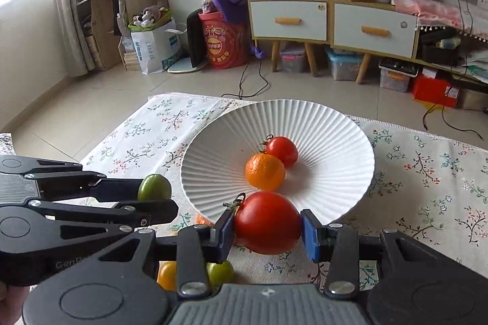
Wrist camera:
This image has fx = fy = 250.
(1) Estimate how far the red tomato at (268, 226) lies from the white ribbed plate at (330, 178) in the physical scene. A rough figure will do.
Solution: 156 millimetres
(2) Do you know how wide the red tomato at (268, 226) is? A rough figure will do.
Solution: 35 millimetres
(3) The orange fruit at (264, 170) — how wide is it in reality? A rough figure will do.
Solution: 42 millimetres
